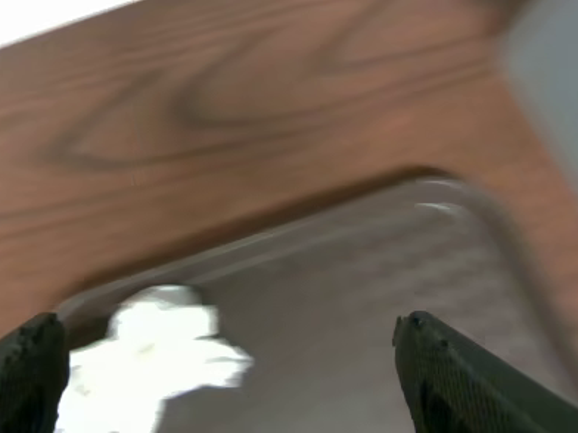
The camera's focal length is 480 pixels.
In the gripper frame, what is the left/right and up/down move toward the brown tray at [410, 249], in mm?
112 millimetres right and 102 millimetres down.
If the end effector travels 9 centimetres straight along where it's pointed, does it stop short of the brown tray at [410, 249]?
Yes.
